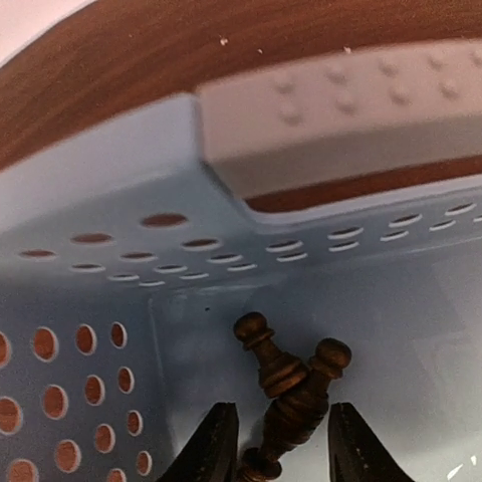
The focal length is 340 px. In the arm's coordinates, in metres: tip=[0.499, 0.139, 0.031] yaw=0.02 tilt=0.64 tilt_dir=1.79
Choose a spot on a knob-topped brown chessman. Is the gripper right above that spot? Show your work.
Knob-topped brown chessman: pixel (282, 372)
Where the gripper would land: (284, 414)
Gap right in the picture ≈ -0.001 m
Gap up in the picture ≈ 0.015 m
Picture right, in the arm's axes = (cos(yaw), sin(yaw)) = (cos(0.02), sin(0.02)) = (1.000, 0.020)
Picture up, in the arm's axes = (-sin(yaw), cos(yaw)) = (-0.020, 1.000)
Move = gap right × picture right + gap up × picture up = -0.001 × (1.000, 0.020) + 0.015 × (-0.020, 1.000) = (-0.001, 0.015) m
Goal = tip + move = (0.499, 0.139) + (-0.001, 0.015) = (0.498, 0.154) m
Distance to move = √((-0.001)² + 0.015²) = 0.015 m
Lined up (within 0.02 m)? 0.015 < 0.02, so yes
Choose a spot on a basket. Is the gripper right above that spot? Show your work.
Basket: pixel (114, 251)
Where the gripper would land: (284, 414)
Gap right in the picture ≈ -0.027 m
Gap up in the picture ≈ 0.046 m
Picture right, in the arm's axes = (cos(yaw), sin(yaw)) = (cos(0.02), sin(0.02)) = (1.000, 0.020)
Picture up, in the arm's axes = (-sin(yaw), cos(yaw)) = (-0.020, 1.000)
Move = gap right × picture right + gap up × picture up = -0.027 × (1.000, 0.020) + 0.046 × (-0.020, 1.000) = (-0.028, 0.045) m
Goal = tip + move = (0.499, 0.139) + (-0.028, 0.045) = (0.471, 0.184) m
Distance to move = √((-0.028)² + 0.045²) = 0.053 m
Lined up (within 0.02 m)? 0.053 ≥ 0.02, so no
